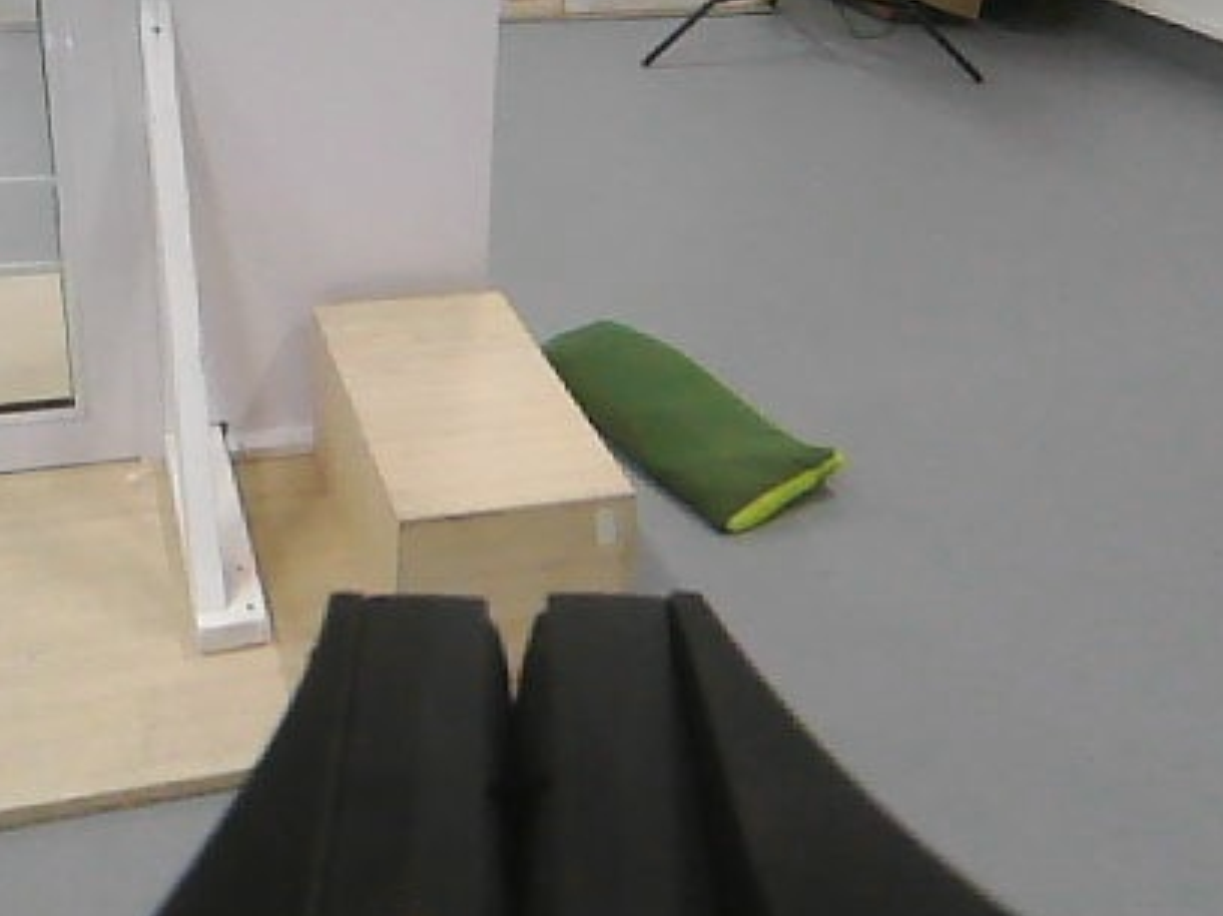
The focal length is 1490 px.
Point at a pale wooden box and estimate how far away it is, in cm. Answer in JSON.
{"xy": [473, 482], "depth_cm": 144.9}
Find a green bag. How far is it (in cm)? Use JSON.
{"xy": [653, 400], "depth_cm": 197.6}
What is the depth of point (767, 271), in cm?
257.9
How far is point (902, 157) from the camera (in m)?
3.160
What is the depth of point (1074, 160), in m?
3.180
